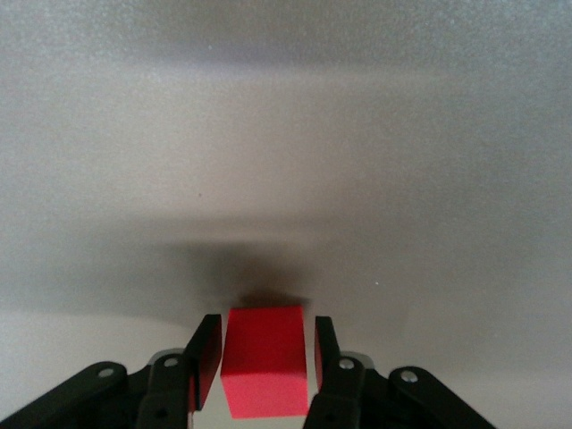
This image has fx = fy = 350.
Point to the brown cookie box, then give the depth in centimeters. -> not visible
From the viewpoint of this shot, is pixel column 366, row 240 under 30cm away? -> yep
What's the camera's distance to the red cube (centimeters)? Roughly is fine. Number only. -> 14
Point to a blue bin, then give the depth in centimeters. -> not in this picture
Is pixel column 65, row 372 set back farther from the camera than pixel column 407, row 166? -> yep
